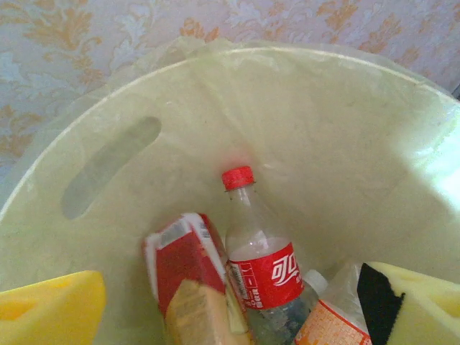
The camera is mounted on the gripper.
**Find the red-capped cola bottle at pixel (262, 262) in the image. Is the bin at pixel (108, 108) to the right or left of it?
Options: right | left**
left

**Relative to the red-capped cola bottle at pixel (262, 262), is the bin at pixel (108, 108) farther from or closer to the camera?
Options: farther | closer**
closer

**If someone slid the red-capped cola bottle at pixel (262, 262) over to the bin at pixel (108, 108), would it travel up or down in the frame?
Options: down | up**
up

